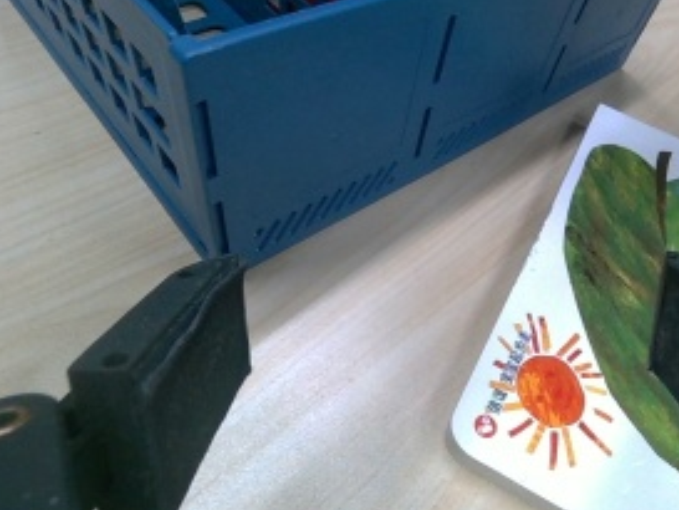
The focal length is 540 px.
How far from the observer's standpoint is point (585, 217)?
7.93 inches

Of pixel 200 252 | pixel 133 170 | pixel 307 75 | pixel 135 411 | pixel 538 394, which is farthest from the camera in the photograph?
pixel 133 170

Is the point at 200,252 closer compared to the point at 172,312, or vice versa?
the point at 172,312

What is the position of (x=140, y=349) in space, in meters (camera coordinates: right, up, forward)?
(-0.025, -0.012, 0.071)

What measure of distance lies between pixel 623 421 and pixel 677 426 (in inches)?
0.71

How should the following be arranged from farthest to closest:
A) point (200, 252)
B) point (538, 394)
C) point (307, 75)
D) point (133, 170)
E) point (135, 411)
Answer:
point (133, 170) > point (200, 252) > point (538, 394) > point (307, 75) > point (135, 411)

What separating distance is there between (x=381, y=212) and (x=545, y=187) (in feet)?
0.252

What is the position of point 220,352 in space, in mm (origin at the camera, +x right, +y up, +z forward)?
(-19, -16, 89)

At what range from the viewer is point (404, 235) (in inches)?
8.15

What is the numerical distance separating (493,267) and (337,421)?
0.084 meters

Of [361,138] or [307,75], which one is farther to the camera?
[361,138]

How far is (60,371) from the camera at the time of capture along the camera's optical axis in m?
0.167

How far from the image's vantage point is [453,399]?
17.1 cm

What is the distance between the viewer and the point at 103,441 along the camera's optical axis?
0.069m

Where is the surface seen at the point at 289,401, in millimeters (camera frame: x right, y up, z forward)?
(-15, -44, 167)

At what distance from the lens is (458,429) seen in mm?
155

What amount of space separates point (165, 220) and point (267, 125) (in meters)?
0.074

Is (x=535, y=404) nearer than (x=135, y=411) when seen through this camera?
No

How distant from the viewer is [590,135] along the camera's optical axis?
22.8 centimetres

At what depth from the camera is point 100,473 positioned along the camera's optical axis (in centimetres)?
6.9

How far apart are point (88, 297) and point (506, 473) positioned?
0.140 meters

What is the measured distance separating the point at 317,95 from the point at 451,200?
0.090m

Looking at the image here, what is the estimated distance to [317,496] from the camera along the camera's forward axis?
0.498 ft
